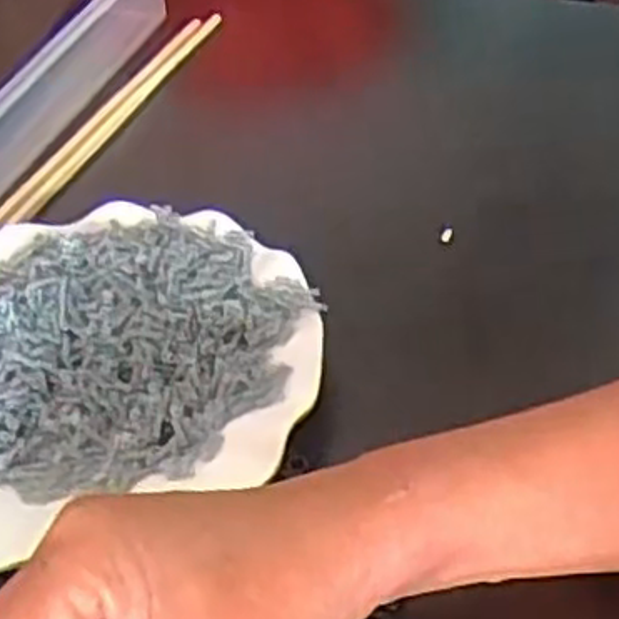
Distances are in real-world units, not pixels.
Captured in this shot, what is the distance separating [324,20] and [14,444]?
381mm

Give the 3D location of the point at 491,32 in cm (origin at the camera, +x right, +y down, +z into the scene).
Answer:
(11.5, -17.6, 67.7)

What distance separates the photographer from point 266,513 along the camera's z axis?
0.315 metres

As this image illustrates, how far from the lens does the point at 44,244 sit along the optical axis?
49.4 centimetres

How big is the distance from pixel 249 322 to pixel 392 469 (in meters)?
0.142

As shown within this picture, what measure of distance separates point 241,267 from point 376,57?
0.276 m

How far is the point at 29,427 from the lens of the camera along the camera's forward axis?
0.437m

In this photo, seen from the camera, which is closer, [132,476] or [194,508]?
[194,508]

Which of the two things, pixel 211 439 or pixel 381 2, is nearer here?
pixel 211 439

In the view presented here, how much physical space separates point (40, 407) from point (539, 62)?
1.290 feet

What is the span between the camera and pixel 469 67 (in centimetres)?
68.7

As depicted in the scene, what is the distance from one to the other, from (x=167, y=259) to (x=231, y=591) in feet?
0.682

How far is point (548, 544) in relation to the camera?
0.330 meters

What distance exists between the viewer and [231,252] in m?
0.486

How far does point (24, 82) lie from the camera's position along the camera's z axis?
1.877 ft

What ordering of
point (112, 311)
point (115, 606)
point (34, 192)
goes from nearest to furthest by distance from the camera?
point (115, 606) < point (112, 311) < point (34, 192)

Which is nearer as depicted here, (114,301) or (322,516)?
(322,516)

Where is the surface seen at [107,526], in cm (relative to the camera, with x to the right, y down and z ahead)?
(-5.3, 5.7, 29.8)

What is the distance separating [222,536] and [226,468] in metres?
0.105

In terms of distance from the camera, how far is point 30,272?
475 mm

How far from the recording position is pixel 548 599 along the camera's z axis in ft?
1.173

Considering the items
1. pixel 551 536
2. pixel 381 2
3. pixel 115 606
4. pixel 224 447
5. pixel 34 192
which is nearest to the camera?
pixel 115 606

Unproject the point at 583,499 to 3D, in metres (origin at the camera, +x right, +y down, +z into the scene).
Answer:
(0.082, 0.057, 0.329)
